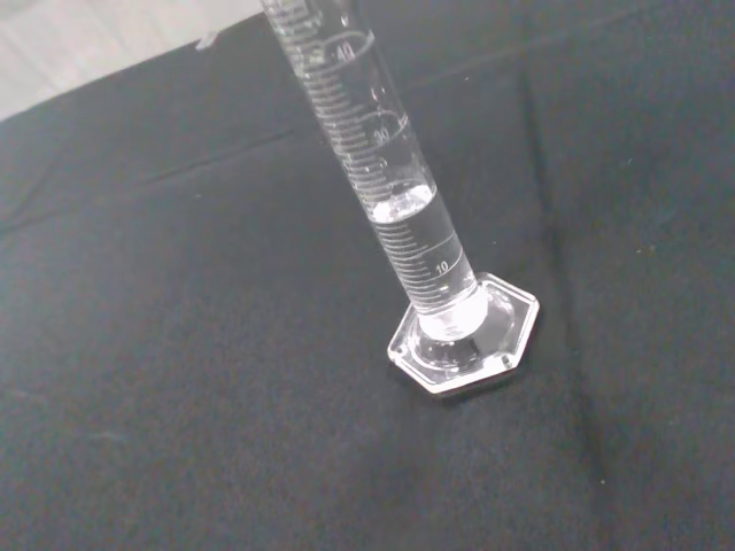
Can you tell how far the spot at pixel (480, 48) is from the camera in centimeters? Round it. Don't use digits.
forty-nine centimetres
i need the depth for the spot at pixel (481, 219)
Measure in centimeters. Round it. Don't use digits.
thirty-four centimetres
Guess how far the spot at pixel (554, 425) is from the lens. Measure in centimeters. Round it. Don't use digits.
twenty-three centimetres
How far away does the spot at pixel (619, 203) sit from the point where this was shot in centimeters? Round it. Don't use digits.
thirty-one centimetres
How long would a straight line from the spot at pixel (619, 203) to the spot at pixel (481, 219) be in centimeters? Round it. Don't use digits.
six centimetres
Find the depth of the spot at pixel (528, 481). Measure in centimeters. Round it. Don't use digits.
twenty-two centimetres
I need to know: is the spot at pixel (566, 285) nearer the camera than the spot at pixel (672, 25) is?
yes
